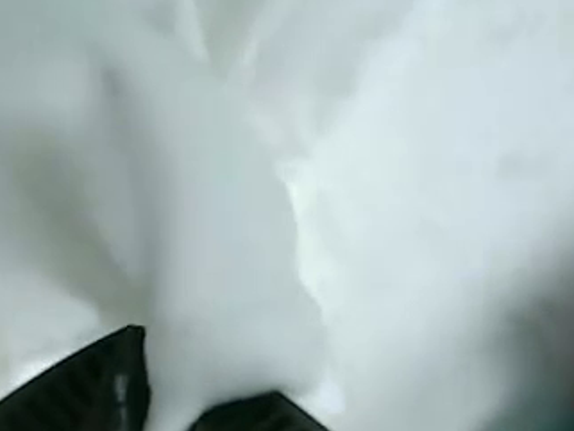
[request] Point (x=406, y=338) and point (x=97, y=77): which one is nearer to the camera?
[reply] Point (x=97, y=77).
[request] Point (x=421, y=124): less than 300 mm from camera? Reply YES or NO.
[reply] YES.
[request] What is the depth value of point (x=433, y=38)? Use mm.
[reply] Roughly 149 mm.
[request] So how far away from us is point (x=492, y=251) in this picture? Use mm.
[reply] Roughly 171 mm.
